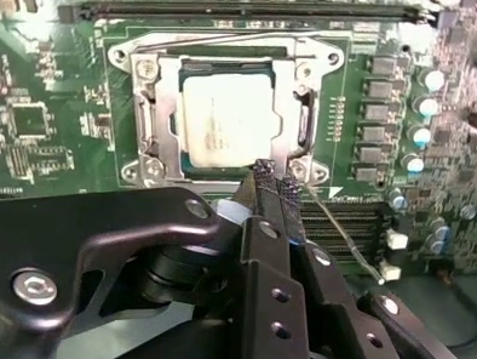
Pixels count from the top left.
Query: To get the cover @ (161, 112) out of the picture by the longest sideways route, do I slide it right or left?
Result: Right
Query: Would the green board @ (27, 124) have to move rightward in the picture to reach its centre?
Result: Yes
